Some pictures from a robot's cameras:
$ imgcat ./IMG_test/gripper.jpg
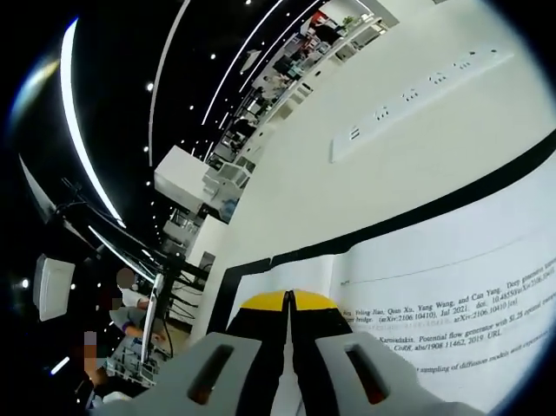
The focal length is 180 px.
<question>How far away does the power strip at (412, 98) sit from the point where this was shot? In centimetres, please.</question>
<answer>Approximately 12.8 centimeters.</answer>
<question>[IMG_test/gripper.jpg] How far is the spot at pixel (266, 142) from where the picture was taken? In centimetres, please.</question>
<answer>Approximately 234.2 centimeters.</answer>
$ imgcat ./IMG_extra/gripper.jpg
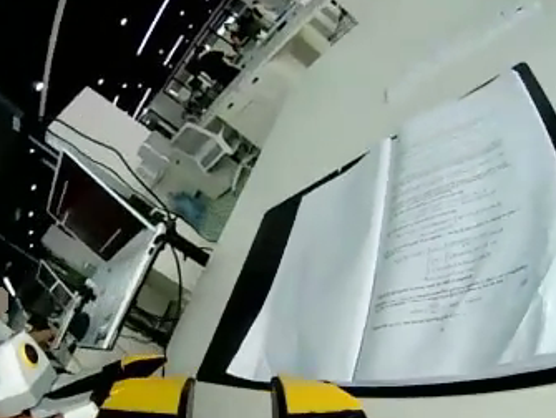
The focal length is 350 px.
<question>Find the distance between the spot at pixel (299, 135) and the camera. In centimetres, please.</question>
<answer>Approximately 78.2 centimeters.</answer>
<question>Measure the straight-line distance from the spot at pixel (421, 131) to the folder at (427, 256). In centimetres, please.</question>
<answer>Approximately 17.1 centimeters.</answer>
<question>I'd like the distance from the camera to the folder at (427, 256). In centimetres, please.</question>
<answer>Approximately 26.8 centimeters.</answer>
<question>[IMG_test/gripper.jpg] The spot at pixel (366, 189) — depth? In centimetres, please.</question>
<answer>Approximately 13.8 centimeters.</answer>
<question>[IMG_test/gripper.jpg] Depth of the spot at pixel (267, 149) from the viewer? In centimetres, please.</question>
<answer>Approximately 72.3 centimeters.</answer>
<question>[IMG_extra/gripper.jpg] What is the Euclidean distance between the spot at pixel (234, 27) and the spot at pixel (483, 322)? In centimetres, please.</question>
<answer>Approximately 602.3 centimeters.</answer>
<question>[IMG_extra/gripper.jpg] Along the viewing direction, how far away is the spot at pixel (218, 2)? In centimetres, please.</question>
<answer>Approximately 521.2 centimeters.</answer>
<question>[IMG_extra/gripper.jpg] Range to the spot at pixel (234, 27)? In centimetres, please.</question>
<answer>Approximately 528.3 centimeters.</answer>
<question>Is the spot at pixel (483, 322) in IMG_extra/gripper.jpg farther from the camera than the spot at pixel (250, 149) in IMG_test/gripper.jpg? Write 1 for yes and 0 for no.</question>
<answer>0</answer>
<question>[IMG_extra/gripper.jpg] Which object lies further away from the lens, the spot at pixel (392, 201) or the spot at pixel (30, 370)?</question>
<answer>The spot at pixel (392, 201).</answer>
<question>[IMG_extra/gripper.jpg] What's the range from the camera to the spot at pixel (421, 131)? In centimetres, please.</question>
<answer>Approximately 37.5 centimeters.</answer>
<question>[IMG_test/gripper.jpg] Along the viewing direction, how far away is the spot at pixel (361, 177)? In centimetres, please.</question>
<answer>Approximately 15.0 centimeters.</answer>
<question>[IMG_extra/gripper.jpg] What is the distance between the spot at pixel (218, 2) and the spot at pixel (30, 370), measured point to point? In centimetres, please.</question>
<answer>Approximately 624.6 centimeters.</answer>
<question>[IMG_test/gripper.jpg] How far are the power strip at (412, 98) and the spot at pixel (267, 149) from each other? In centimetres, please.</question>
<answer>Approximately 64.5 centimeters.</answer>
